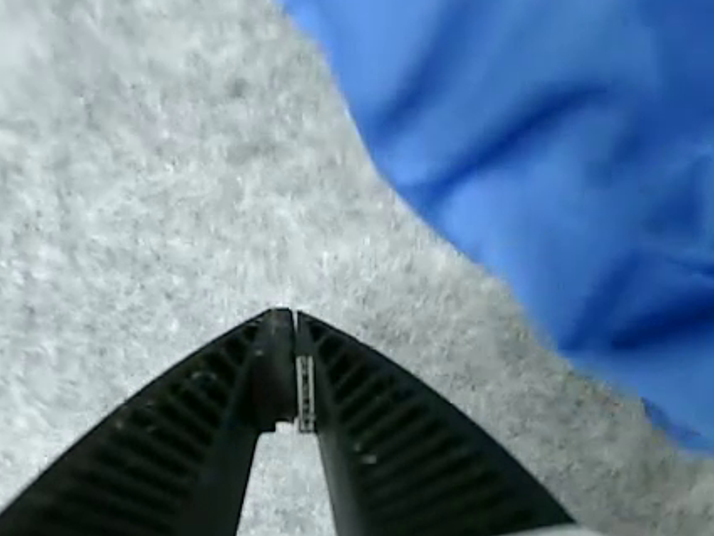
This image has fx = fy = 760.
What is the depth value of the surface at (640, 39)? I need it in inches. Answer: 6.2 in
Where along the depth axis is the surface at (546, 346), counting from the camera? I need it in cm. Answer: 19.9 cm
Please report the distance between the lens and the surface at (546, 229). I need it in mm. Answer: 176 mm
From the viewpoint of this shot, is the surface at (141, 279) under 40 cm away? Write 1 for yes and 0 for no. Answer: 1
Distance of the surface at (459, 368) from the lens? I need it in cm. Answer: 20.2 cm
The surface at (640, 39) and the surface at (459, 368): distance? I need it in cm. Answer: 9.1 cm
